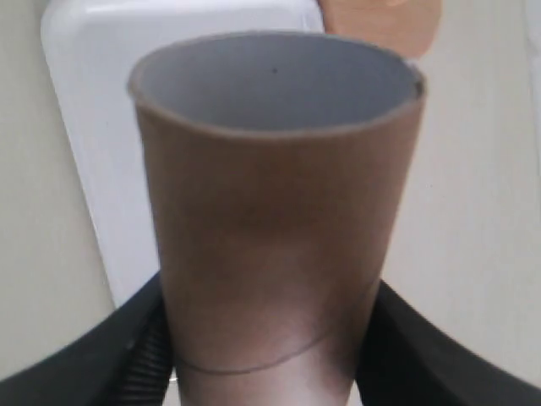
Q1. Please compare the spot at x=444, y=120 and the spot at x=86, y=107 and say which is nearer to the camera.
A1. spot at x=86, y=107

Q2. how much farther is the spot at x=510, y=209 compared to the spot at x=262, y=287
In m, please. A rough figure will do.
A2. 0.40

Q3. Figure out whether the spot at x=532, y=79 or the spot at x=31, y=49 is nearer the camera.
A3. spot at x=31, y=49

